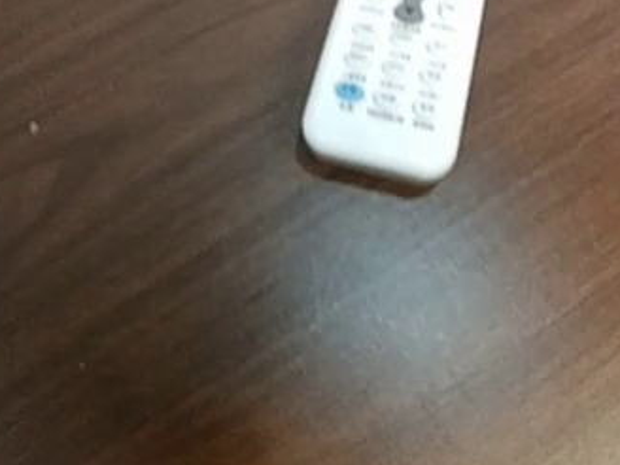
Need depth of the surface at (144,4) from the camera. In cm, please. Maybe 23.1 cm.
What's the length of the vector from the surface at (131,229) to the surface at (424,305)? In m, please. Estimated: 0.101 m.
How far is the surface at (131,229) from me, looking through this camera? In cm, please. About 21.1 cm.
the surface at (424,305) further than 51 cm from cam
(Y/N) N.
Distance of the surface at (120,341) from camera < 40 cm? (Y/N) Y.
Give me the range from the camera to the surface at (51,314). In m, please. It's roughly 0.205 m from the lens.
